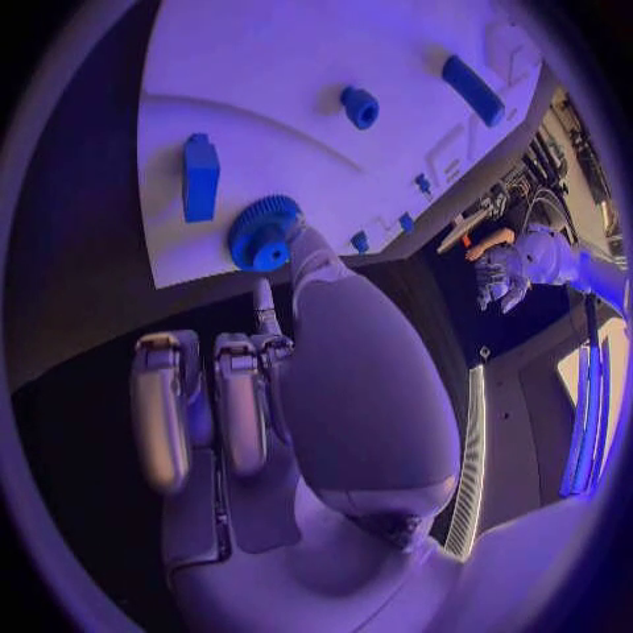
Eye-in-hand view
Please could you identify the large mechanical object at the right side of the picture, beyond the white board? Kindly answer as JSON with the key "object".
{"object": "robot hand"}
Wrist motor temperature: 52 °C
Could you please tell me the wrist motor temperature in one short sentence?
The wrist motor temperature is 52 °C.
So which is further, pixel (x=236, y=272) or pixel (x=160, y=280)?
Pixel (x=236, y=272)
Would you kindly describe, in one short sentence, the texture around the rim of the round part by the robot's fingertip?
Its rim is lined with small, evenly spaced teeth.
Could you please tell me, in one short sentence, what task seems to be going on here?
A robot hand seems to be handling blue parts on a white board.
